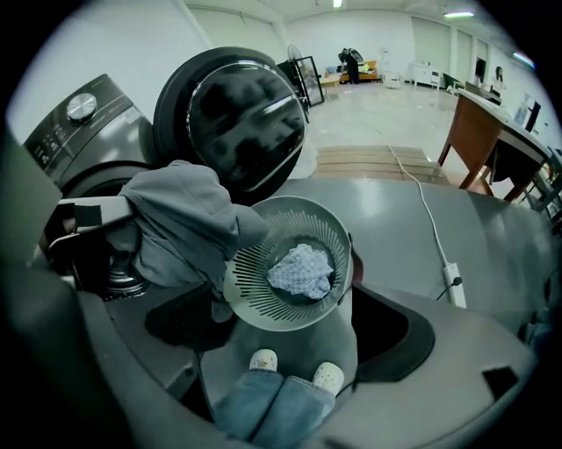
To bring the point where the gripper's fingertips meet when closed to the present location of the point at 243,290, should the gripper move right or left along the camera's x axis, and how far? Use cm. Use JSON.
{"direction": "left", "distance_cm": 10.5}

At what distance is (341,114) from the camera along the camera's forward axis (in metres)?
1.754

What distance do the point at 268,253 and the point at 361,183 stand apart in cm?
59.6

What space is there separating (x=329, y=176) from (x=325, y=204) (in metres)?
0.322

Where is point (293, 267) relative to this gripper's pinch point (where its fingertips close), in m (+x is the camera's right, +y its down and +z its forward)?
(0.053, 0.113, 0.354)

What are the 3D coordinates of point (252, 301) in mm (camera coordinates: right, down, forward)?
(-83, 232, 347)

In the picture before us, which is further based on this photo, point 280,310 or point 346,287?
point 280,310

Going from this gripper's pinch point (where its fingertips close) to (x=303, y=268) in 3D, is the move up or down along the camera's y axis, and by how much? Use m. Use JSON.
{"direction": "down", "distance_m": 0.112}

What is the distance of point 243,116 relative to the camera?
0.253 metres

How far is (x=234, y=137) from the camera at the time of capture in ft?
0.863

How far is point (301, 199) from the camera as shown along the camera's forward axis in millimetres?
337

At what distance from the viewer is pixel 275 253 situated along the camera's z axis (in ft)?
1.907

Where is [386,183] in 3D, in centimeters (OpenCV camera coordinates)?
(55.3, -20.0, 56.9)

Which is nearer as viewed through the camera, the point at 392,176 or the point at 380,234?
the point at 380,234

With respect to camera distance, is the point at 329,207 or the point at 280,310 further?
the point at 329,207

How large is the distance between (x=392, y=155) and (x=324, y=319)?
1.218 metres

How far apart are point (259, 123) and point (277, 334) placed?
70.9 centimetres

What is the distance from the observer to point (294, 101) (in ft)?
1.006

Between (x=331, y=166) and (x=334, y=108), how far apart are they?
85.14 inches

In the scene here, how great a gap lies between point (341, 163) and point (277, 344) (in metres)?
1.151

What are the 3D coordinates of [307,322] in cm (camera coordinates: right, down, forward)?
(5.1, 19.0, 21.3)

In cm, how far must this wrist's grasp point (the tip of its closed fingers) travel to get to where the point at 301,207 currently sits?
28.9

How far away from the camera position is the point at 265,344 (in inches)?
16.49

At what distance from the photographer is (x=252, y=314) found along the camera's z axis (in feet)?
0.915

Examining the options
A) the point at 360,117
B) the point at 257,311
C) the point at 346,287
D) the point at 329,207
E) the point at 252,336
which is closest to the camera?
the point at 346,287

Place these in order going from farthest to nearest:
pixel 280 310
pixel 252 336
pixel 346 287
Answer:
pixel 252 336
pixel 280 310
pixel 346 287

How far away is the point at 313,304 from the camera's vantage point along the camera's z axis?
422mm
